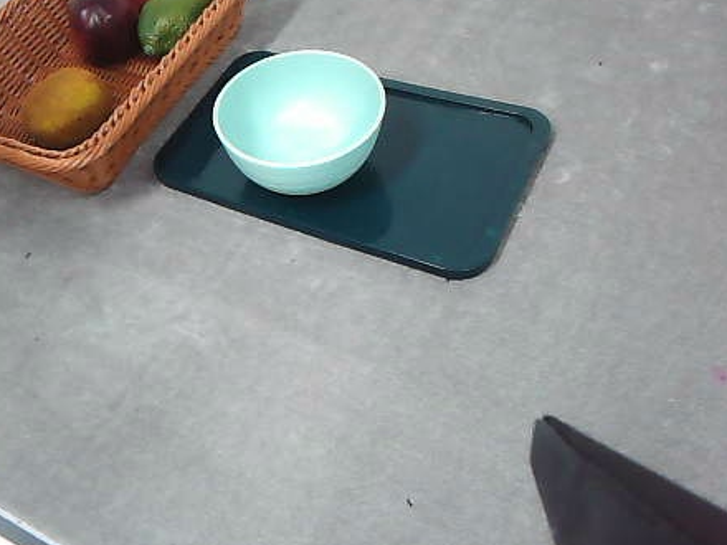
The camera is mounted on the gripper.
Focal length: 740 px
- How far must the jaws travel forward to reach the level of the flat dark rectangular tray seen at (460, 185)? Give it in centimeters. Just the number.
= 40.4
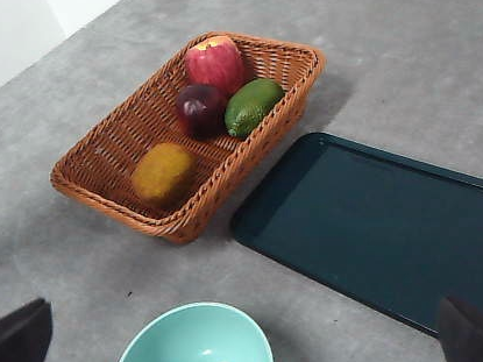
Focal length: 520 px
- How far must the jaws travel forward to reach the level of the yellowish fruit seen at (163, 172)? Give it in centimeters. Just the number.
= 39.6
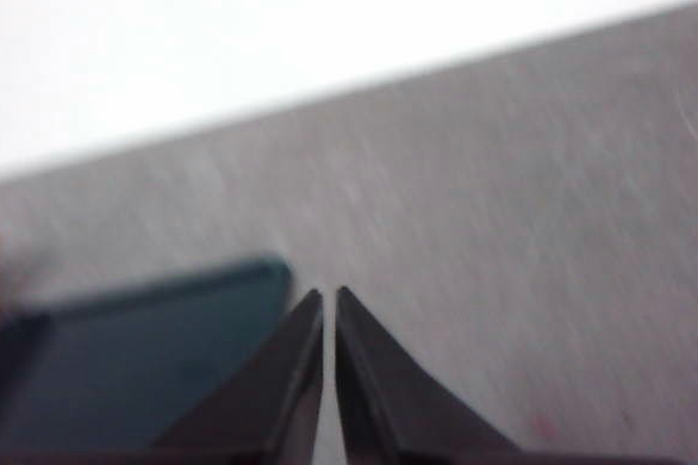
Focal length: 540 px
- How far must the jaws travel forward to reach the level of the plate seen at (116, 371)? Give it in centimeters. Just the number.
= 18.6
